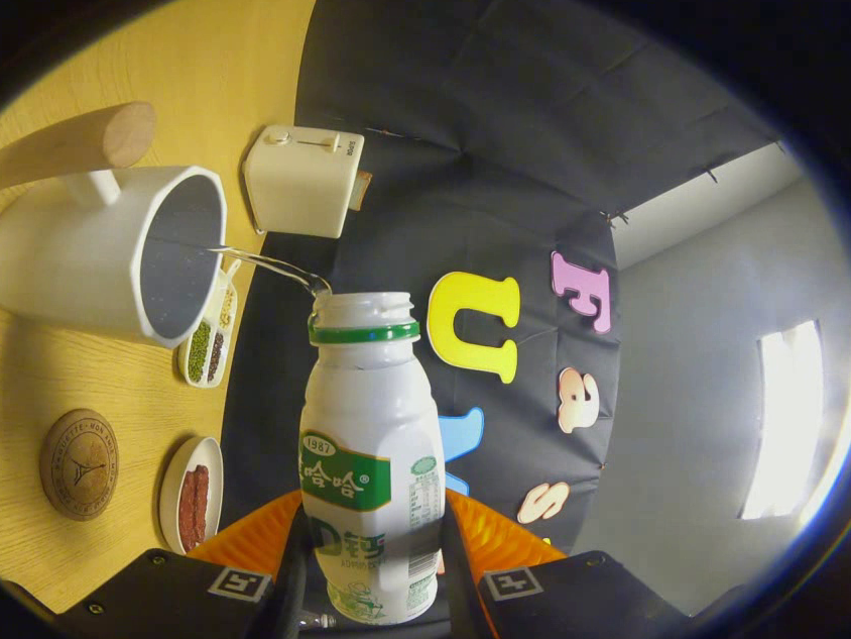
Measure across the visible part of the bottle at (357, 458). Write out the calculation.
Physical size ≈ 4.8 cm
Endpoints: (298, 458), (443, 458)
Size in the image = 443 - 298 = 145 px
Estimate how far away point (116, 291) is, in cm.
7.8
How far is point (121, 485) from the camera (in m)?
0.214
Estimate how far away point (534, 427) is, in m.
0.958
